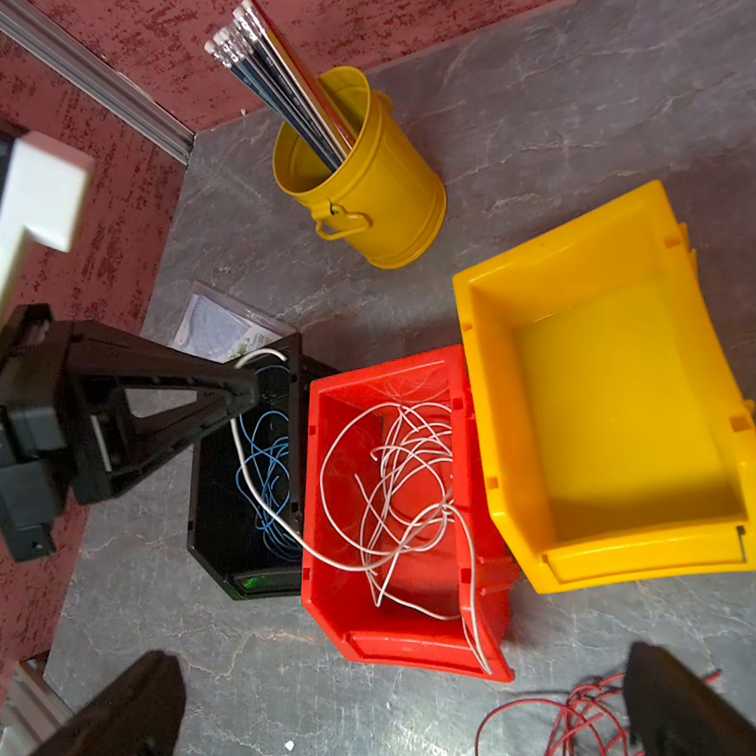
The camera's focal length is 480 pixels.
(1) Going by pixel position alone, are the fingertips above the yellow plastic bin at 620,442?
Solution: No
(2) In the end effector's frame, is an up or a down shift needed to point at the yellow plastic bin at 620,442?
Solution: Down
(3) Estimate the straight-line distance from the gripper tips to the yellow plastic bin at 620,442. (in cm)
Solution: About 24.7 cm
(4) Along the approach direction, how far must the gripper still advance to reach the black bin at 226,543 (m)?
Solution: About 0.249 m
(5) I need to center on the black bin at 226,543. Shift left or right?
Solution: Left
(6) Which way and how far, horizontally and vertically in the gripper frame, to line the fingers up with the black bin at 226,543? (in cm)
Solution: 14.4 cm left and 18.9 cm down
